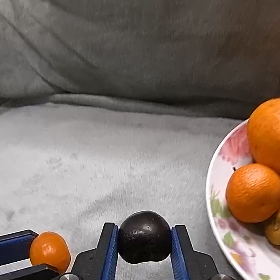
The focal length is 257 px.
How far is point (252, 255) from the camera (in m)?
0.14
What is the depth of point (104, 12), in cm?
21.5
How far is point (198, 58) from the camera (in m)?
0.21
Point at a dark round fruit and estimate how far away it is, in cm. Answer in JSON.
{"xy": [144, 237], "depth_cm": 11.3}
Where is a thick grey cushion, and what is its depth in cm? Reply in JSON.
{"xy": [223, 25], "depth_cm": 17.9}
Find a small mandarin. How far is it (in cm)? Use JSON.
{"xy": [254, 192], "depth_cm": 13.8}
